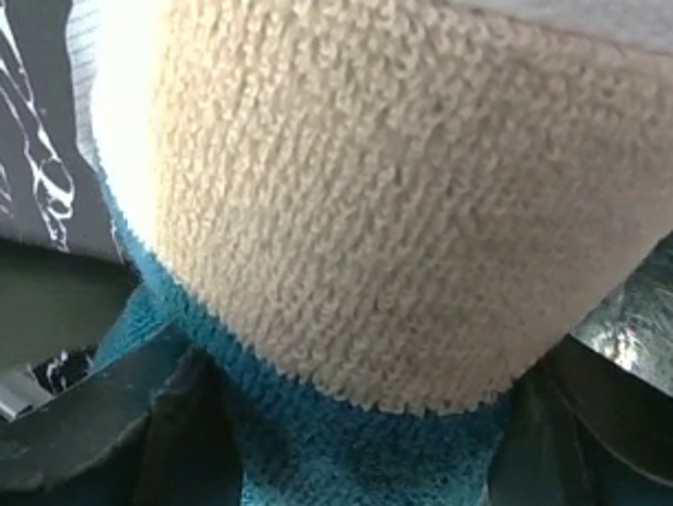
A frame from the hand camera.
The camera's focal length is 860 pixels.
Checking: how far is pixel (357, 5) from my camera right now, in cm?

6.4cm

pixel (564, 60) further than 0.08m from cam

no

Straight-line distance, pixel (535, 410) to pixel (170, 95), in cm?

4.9cm

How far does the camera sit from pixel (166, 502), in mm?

76mm

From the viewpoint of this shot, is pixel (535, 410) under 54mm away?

no

